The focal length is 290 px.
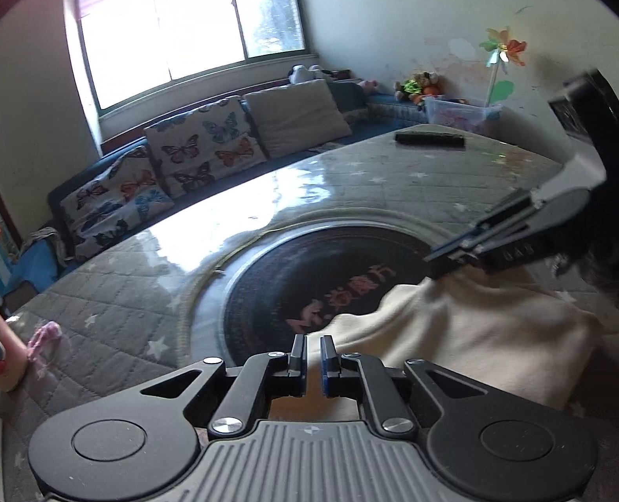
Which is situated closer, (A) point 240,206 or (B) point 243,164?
(A) point 240,206

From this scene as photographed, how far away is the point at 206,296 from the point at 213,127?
4.969ft

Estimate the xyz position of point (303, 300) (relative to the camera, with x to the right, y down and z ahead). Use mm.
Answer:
(-5, 46, 265)

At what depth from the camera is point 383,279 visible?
27.1 cm

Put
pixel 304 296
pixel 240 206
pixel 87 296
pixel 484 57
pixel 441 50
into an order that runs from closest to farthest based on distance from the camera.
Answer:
1. pixel 304 296
2. pixel 87 296
3. pixel 240 206
4. pixel 484 57
5. pixel 441 50

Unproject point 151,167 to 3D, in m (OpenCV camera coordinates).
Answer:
(-0.887, -0.483, 1.424)

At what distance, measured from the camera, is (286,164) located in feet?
5.246

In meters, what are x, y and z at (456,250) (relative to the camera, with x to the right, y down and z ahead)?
(0.113, -0.002, 0.204)

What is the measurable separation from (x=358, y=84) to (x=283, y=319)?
7.340 feet

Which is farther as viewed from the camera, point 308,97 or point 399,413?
point 308,97

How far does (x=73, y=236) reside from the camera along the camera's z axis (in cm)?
118.9

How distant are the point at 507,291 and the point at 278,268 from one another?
22.1 cm

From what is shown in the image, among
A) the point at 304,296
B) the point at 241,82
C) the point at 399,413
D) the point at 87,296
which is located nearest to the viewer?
the point at 399,413

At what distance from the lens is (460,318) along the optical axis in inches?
7.16

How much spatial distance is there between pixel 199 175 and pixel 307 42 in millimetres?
2005

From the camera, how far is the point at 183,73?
2.036m

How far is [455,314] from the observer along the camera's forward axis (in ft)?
0.603

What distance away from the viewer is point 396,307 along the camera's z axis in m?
0.191

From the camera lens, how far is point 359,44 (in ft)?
6.444

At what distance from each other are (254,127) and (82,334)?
166.1 cm

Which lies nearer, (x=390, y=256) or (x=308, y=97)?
(x=390, y=256)

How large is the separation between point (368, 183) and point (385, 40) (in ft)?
6.756

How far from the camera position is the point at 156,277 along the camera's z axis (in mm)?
331
